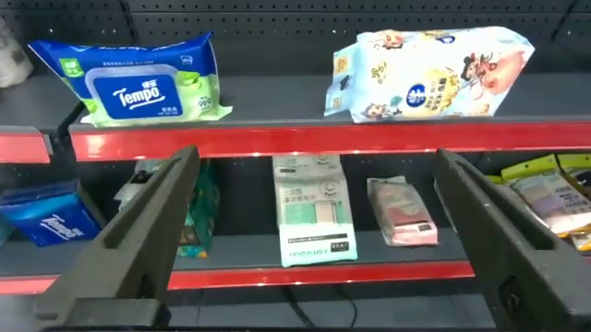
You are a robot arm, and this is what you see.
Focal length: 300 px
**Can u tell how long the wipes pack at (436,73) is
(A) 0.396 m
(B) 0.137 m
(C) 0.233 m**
(C) 0.233 m

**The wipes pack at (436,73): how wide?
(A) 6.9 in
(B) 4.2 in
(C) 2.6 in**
(B) 4.2 in

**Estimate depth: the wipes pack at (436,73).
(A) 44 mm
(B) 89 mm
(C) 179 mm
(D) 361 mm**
(D) 361 mm

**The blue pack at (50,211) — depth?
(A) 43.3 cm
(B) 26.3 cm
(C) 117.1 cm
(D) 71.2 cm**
(D) 71.2 cm

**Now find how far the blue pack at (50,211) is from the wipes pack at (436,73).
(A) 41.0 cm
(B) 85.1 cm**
(B) 85.1 cm

